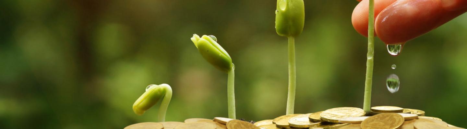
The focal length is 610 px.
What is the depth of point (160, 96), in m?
0.28
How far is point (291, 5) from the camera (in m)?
0.28
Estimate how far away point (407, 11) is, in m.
0.25
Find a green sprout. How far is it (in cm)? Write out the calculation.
Pixel: (218, 63)
Endpoints: (204, 35), (235, 118)
Size in the image = sqrt((235 - 204)^2 + (118 - 35)^2) = 89 px
Real size ≈ 4.0 cm
Distance from the camera = focal length * real size / size in the image = 610 * 4.0 / 89 = 27.4 cm
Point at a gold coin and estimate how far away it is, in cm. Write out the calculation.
Pixel: (341, 113)
Endpoints: (321, 116), (364, 111)
Size in the image = sqrt((364 - 321)^2 + (116 - 111)^2) = 43 px
Real size ≈ 1.9 cm
Distance from the camera = focal length * real size / size in the image = 610 * 1.9 / 43 = 27.0 cm
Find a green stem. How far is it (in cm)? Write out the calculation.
Pixel: (292, 76)
Endpoints: (291, 113), (292, 37)
Size in the image = sqrt((292 - 291)^2 + (113 - 37)^2) = 76 px
Real size ≈ 3.9 cm
Distance from the camera = focal length * real size / size in the image = 610 * 3.9 / 76 = 31.3 cm
